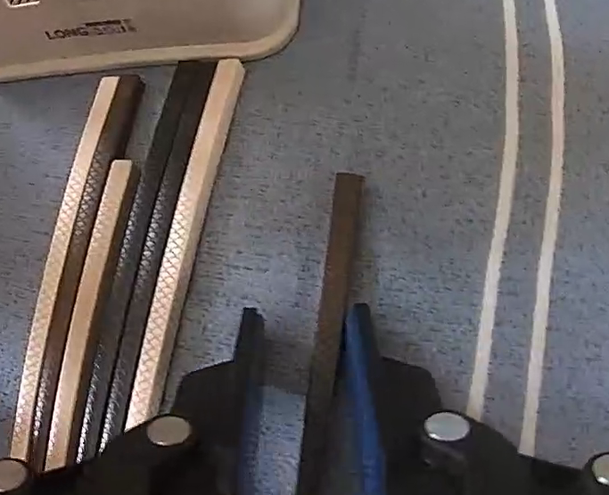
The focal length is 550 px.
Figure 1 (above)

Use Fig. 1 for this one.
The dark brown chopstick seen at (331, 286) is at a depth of 5 in.
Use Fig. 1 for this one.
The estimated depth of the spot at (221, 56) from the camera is 7 in.
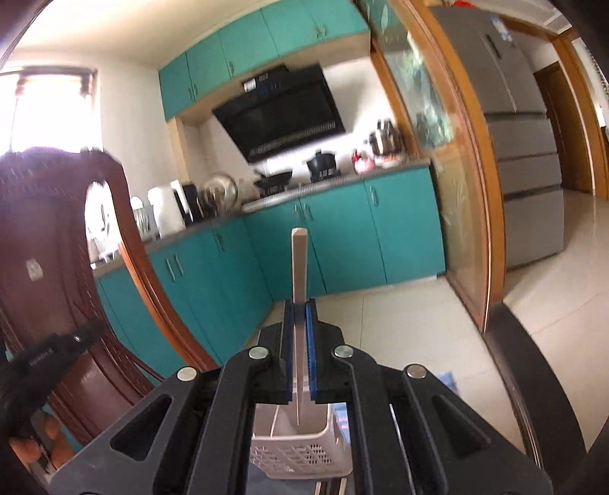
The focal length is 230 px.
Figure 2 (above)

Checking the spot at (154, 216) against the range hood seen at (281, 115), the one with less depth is the spot at (154, 216).
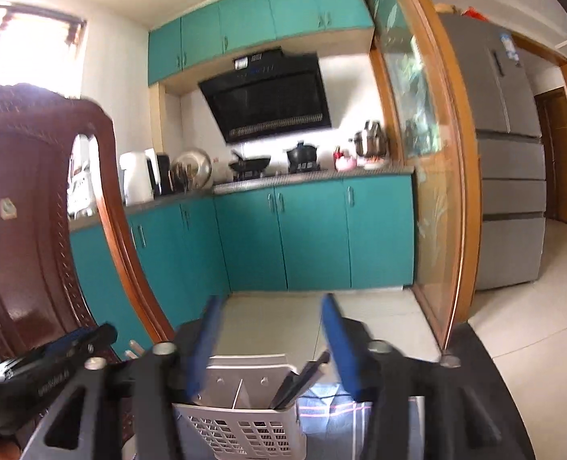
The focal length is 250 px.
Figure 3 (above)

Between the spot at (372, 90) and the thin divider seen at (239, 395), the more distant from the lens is the spot at (372, 90).
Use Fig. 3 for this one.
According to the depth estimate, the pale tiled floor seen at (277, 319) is 57 in from the camera.
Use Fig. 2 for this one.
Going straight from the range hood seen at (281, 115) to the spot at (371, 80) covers 34 in.
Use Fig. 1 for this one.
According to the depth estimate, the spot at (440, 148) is 6 in from the camera.
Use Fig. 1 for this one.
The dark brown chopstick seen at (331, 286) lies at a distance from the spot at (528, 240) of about 2 in.
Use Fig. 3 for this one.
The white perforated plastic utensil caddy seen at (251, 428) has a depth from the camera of 9 in.
